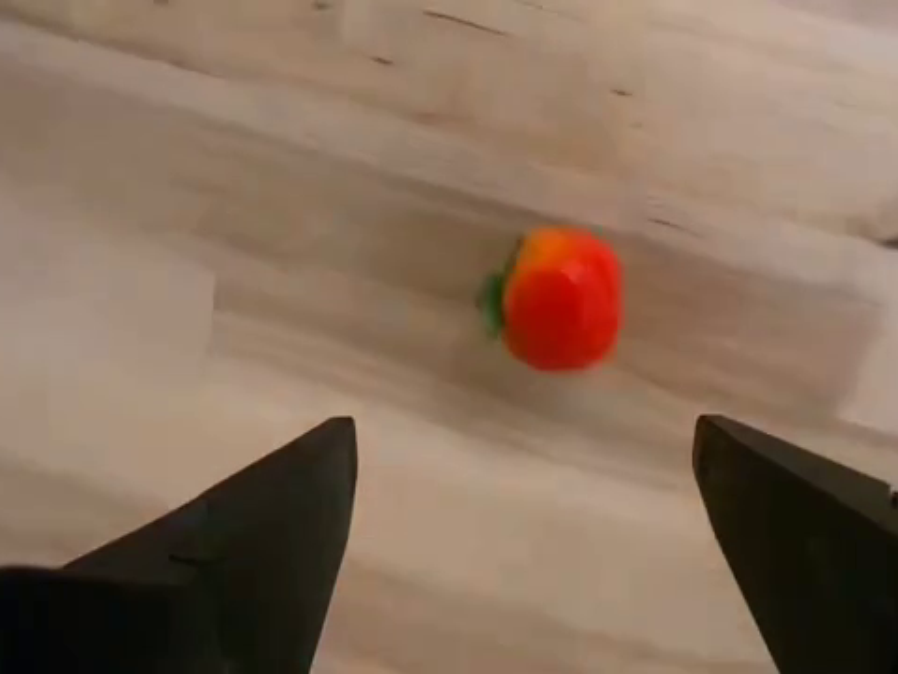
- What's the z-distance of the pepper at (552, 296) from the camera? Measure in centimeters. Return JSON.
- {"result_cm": 12.7}
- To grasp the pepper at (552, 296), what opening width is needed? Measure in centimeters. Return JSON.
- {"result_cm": 2.9}
